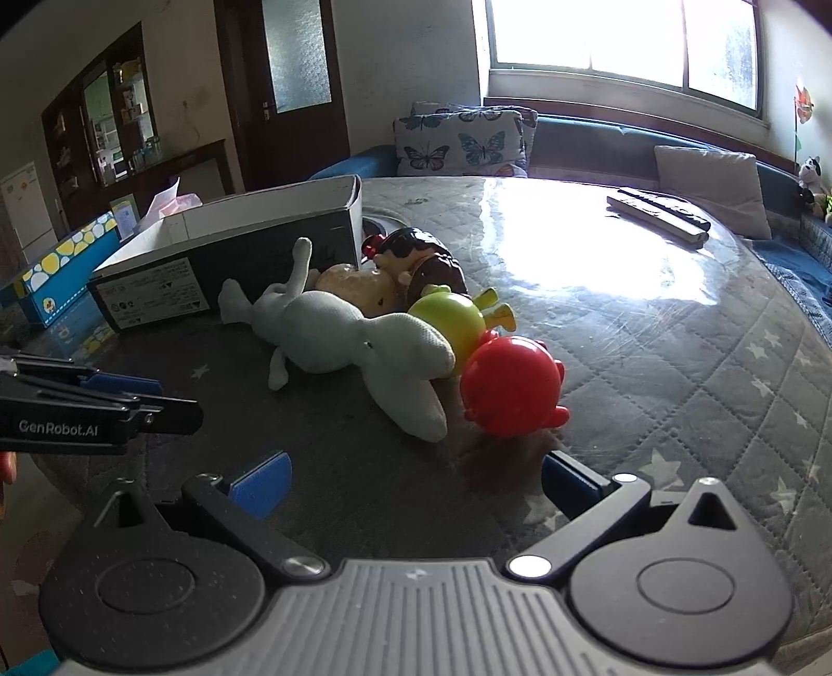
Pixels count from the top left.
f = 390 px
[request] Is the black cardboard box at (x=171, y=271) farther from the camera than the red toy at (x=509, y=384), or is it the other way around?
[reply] The black cardboard box sits farther back.
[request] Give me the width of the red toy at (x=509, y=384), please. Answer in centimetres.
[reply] Just about 4.9 centimetres.
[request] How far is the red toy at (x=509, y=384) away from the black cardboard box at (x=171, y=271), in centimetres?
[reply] It's about 29.6 centimetres.
